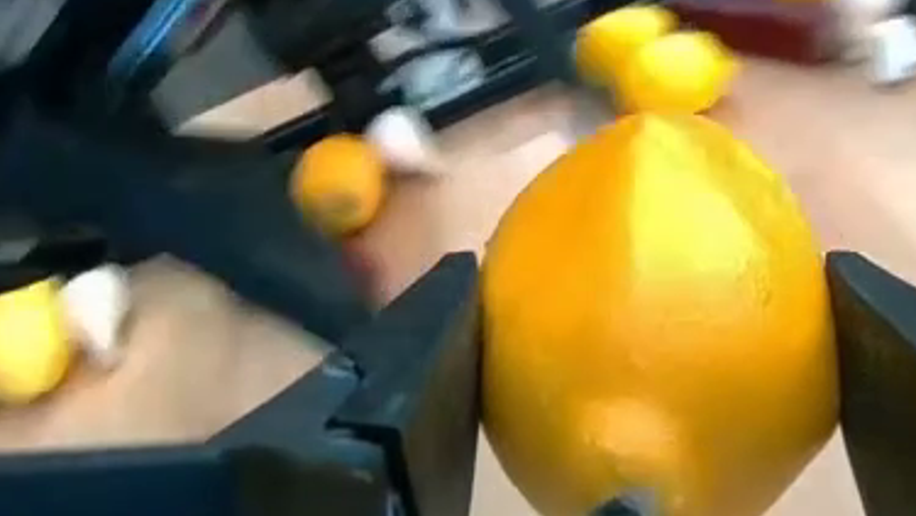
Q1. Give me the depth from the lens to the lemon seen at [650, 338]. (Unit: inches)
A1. 3.6 inches

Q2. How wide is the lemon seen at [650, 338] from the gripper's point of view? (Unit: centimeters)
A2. 5.4 centimeters

